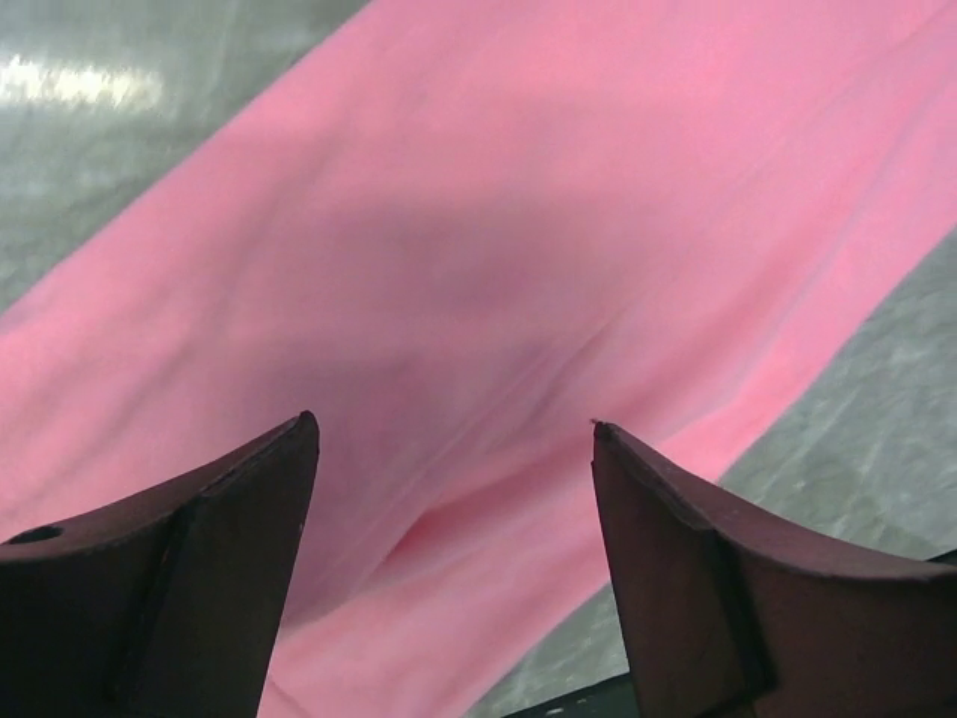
Estimate the distance from the fingertips to the pink cloth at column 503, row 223.
Answer: About 6.9cm from the pink cloth.
